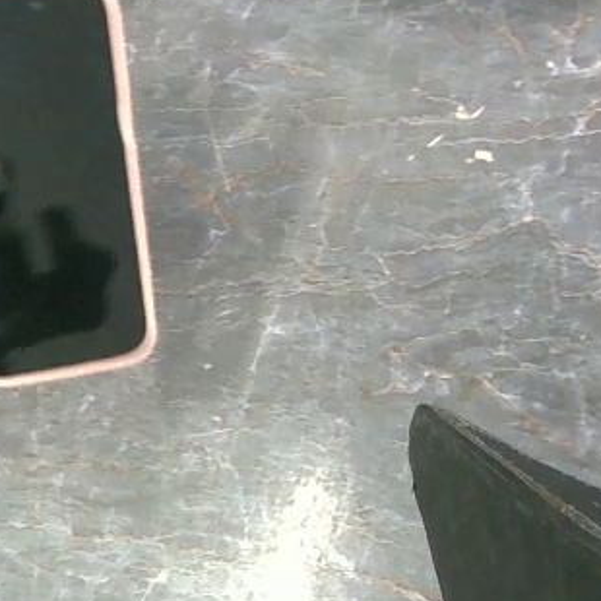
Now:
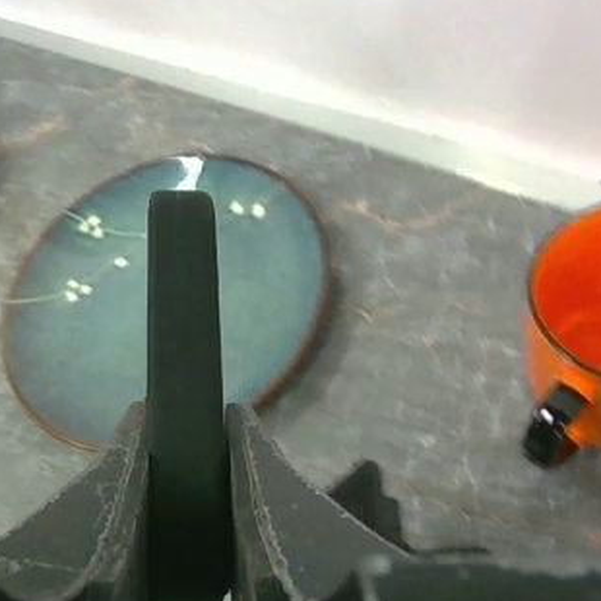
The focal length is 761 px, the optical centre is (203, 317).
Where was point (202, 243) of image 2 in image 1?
out of view
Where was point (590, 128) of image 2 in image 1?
out of view
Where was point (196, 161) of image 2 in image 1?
out of view
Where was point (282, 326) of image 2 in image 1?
out of view
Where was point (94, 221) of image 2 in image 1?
out of view
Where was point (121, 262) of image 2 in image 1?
out of view
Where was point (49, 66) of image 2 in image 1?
out of view
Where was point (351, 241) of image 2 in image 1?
out of view
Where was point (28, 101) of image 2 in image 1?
out of view
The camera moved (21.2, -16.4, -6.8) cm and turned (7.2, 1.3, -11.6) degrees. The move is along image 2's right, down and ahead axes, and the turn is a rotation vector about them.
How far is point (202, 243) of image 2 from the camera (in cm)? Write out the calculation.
Same point in image 1: out of view, so can't triangulate
Depth ≈ 13.1 cm
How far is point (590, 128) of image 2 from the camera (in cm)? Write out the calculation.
Same point in image 1: out of view, so can't triangulate
Depth ≈ 42.5 cm
